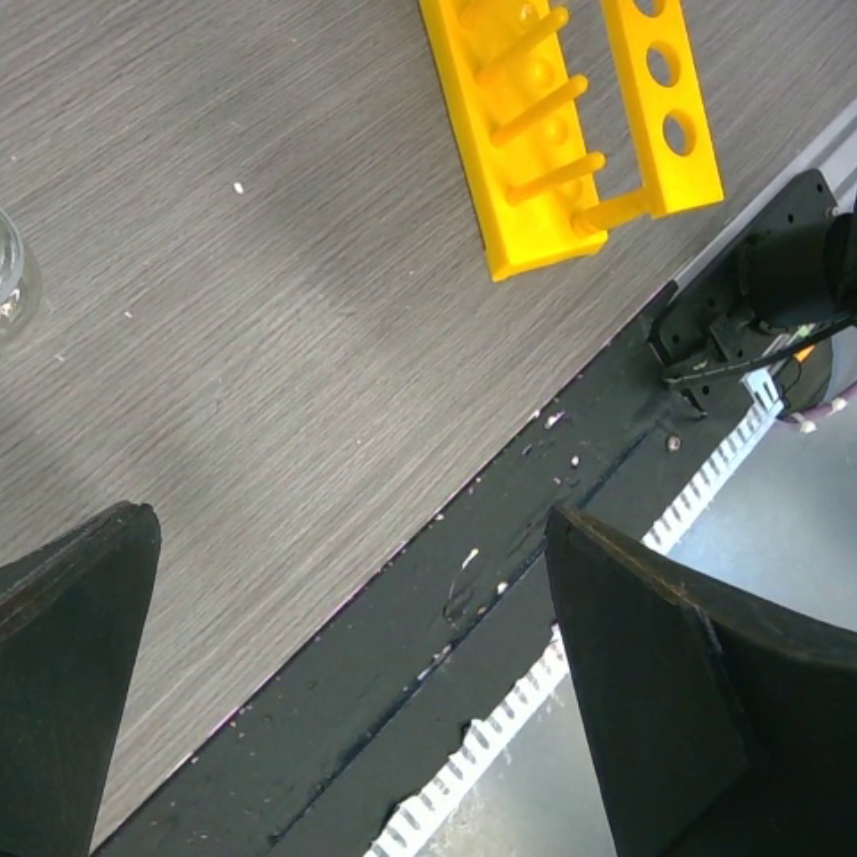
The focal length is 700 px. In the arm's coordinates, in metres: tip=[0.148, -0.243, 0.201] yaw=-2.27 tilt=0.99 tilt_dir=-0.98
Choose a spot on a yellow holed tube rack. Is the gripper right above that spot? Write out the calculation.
Yellow holed tube rack: pixel (513, 93)
Going straight down, the gripper lands at: (191, 491)
Error right in the picture ~ 0.164 m
Error up in the picture ~ 0.212 m
Picture right, in the arm's axes = (cos(yaw), sin(yaw)) = (cos(-2.27), sin(-2.27)) = (-0.644, -0.765)
Picture up, in the arm's axes = (-sin(yaw), cos(yaw)) = (0.765, -0.644)
Move = error right * picture right + error up * picture up = 0.164 * (-0.644, -0.765) + 0.212 * (0.765, -0.644) = (0.057, -0.262) m
New position = tip + move = (0.148, -0.243) + (0.057, -0.262) = (0.205, -0.505) m
Length of the move = sqrt(0.057**2 + (-0.262)**2) = 0.268 m
Lined up (within 0.02 m)? 0.268 >= 0.02, so no
